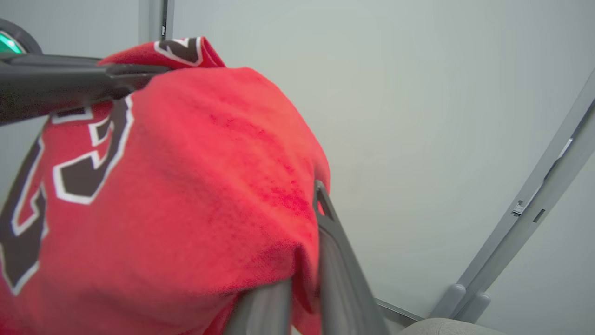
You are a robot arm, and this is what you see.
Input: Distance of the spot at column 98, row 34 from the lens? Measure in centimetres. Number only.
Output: 54.5
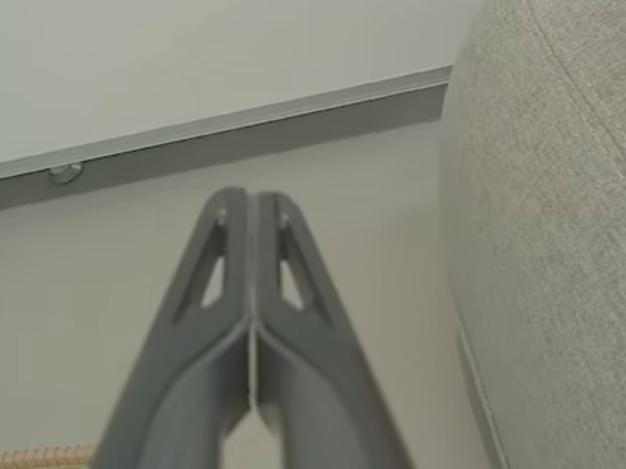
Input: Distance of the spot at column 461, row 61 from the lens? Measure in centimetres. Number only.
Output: 40.2
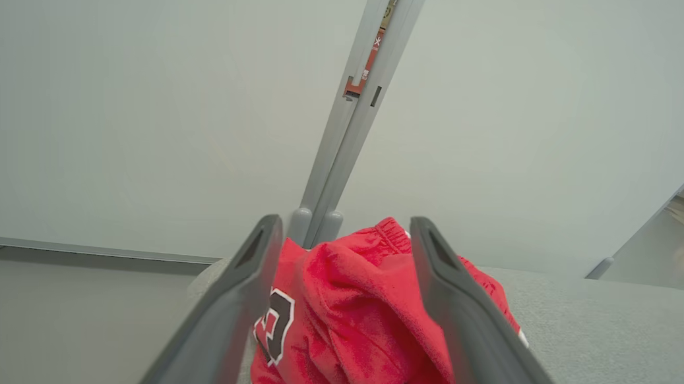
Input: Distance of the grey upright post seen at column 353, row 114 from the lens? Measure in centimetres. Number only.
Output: 56.7
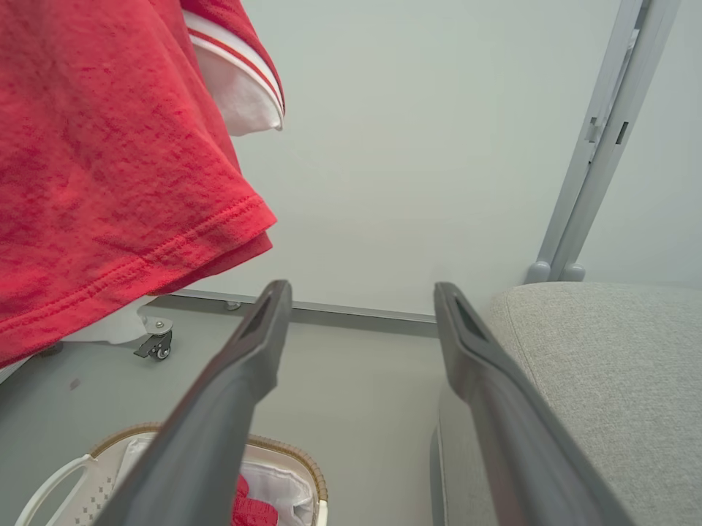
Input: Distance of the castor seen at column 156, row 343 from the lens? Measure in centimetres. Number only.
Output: 71.7
